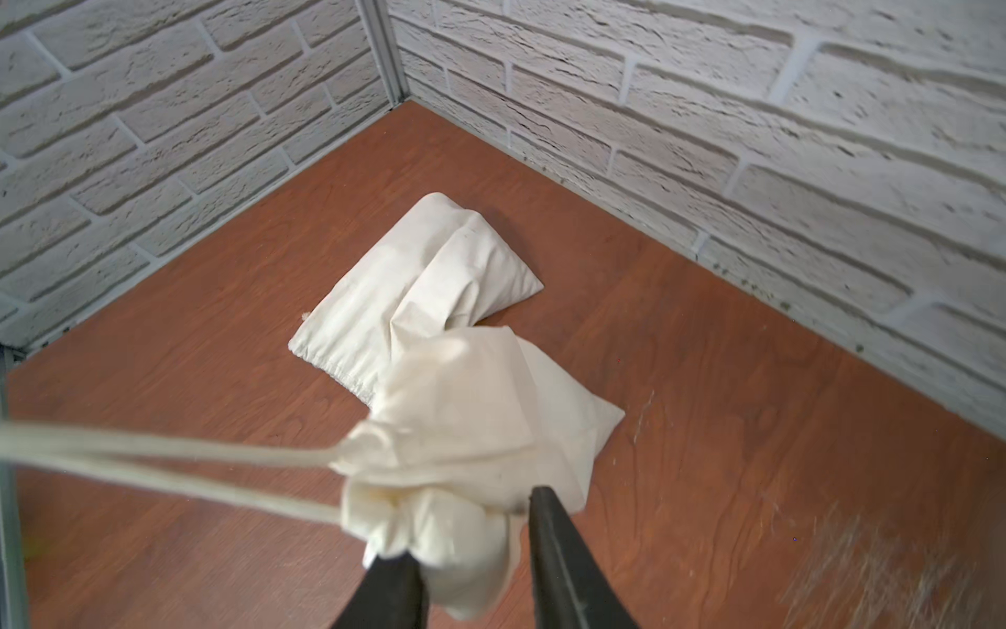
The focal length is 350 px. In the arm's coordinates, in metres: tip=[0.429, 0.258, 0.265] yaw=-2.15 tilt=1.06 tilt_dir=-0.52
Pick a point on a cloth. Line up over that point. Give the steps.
Cloth: at (441, 273)
Where the gripper would land: (487, 510)
Error right in the image ≈ -0.066 m
Error up in the image ≈ 0.216 m
Image right, in the arm's axes = (cos(yaw), sin(yaw)) = (cos(-2.15), sin(-2.15)) = (-0.547, -0.837)
Image up, in the arm's axes = (-sin(yaw), cos(yaw)) = (0.837, -0.547)
Move = error right × image right + error up × image up = -0.066 × (-0.547, -0.837) + 0.216 × (0.837, -0.547) = (0.217, -0.063) m
New position = tip + move = (0.429, 0.258) + (0.217, -0.063) = (0.646, 0.195) m
Distance to move = √(0.217² + (-0.063)²) = 0.226 m
Already lined up (within 0.02 m)? 0.226 ≥ 0.02, so no
